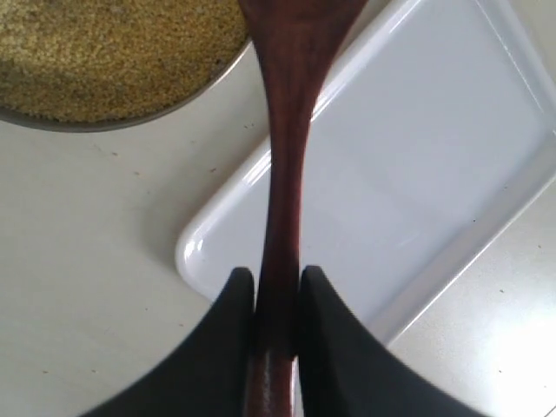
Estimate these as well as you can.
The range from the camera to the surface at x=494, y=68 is 28.9 centimetres.
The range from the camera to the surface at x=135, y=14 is 16.5 centimetres.
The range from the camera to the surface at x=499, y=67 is 28.9 centimetres.
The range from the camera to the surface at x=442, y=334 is 37.1 centimetres.
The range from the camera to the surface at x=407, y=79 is 27.3 centimetres.
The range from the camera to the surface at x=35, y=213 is 23.5 centimetres.
